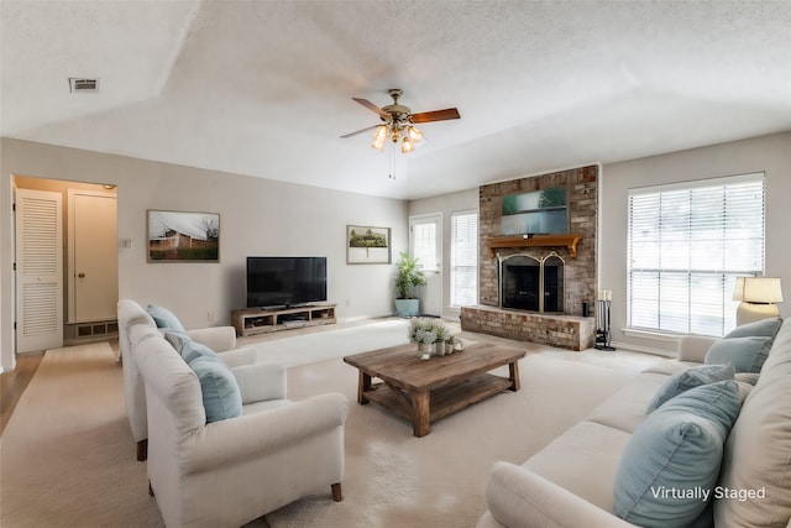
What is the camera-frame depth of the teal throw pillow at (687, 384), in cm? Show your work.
Opposite edges: (650, 402), (734, 368)
Physical size across the line of sight ≈ 37.9 cm
Size in the image = sqrt((734 - 650)^2 + (402 - 368)^2) = 91 px
Focal length ≈ 360 px
Depth = focal length * physical size / size in the image = 360 * 37.9 / 91 = 149.9 cm
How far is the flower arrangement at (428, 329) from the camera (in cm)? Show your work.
Opposite edges: (408, 331), (448, 331)
Physical size across the line of sight ≈ 35.5 cm
Size in the image = 448 - 408 = 40 px
Depth = focal length * physical size / size in the image = 360 * 35.5 / 40 = 319.5 cm
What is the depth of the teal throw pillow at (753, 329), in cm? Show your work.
Opposite edges: (724, 336), (780, 328)
Physical size across the line of sight ≈ 36.1 cm
Size in the image = sqrt((780 - 724)^2 + (336 - 328)^2) = 57 px
Depth = focal length * physical size / size in the image = 360 * 36.1 / 57 = 228.0 cm
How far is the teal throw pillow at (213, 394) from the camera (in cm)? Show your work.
Opposite edges: (206, 356), (226, 419)
Physical size across the line of sight ≈ 29.5 cm
Size in the image = sqrt((226 - 206)^2 + (419 - 356)^2) = 66 px
Depth = focal length * physical size / size in the image = 360 * 29.5 / 66 = 160.9 cm
